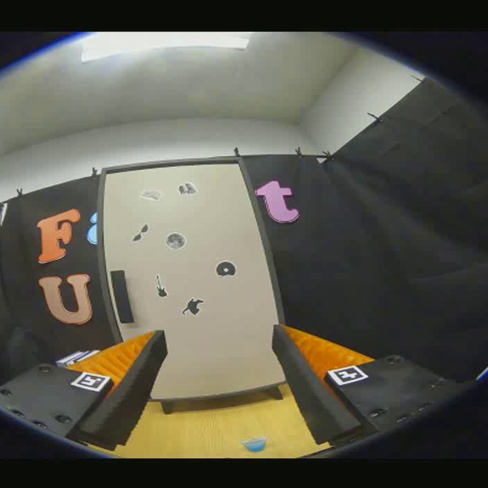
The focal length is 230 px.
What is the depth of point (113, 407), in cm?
5.9
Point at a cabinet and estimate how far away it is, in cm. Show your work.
Location: (191, 280)
Edges: (108, 289), (272, 269)
Span in the image = √((272 - 108)² + (289 - 269)²) = 165 px
Real span ≈ 37.5 cm
Depth = focal length · real span / span in the image = 230 · 37.5 / 165 = 52.3 cm
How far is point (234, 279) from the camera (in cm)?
51.0
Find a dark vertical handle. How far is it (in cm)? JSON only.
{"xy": [121, 296], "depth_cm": 45.3}
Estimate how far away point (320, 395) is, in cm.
6.4
